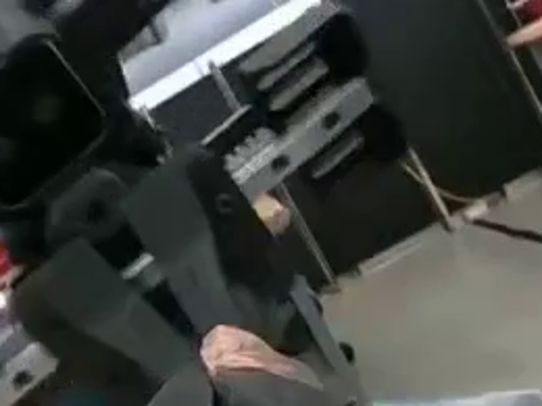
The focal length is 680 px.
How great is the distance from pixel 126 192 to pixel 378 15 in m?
3.98

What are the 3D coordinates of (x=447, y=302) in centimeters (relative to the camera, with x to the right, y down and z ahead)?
(84.3, 50.2, 350.5)

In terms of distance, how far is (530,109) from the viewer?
4131 mm

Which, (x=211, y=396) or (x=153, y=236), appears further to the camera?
(x=153, y=236)

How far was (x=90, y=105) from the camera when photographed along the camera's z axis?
19.8cm

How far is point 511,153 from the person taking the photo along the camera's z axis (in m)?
4.17

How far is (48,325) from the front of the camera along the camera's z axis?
18.7cm

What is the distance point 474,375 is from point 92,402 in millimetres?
2725

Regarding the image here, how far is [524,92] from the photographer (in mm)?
4111

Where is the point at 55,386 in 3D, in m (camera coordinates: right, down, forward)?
(-0.068, 0.058, 0.201)

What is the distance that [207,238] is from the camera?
179 mm

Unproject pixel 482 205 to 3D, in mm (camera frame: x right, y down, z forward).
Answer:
(1187, 28, 4209)

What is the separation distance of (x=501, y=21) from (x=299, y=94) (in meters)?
4.11

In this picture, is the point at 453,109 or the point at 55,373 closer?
the point at 55,373

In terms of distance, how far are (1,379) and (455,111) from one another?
4.09m

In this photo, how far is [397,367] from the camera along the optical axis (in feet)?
10.16

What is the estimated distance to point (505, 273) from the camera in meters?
3.50

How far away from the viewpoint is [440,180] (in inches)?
164.12

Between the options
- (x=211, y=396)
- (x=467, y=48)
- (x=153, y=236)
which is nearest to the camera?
(x=211, y=396)

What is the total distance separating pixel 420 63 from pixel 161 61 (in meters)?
1.44

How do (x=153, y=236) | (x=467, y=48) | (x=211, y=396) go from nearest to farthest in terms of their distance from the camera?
(x=211, y=396)
(x=153, y=236)
(x=467, y=48)

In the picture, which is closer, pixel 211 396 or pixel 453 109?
pixel 211 396

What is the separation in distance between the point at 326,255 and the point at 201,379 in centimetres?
418.4
